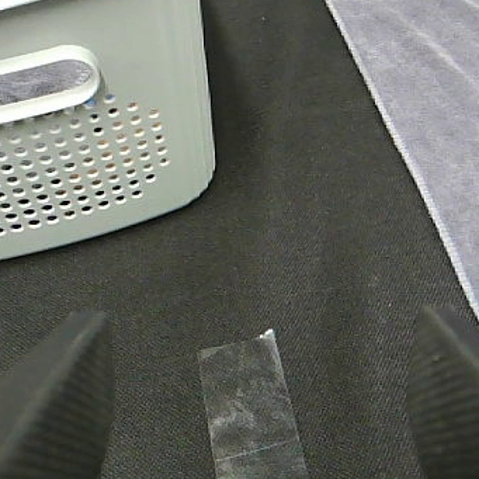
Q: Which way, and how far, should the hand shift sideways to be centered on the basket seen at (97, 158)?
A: Left by 0.085 m.
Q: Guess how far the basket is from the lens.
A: About 0.384 m.
